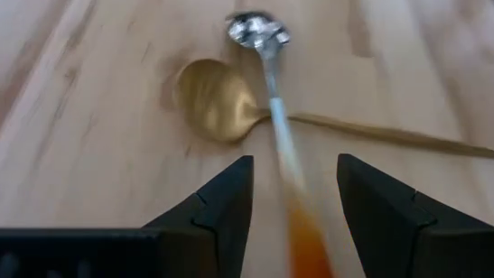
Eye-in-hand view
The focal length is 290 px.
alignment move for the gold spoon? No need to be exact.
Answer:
left by 33 mm; up by 12 mm
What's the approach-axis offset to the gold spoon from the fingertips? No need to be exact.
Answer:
29 mm
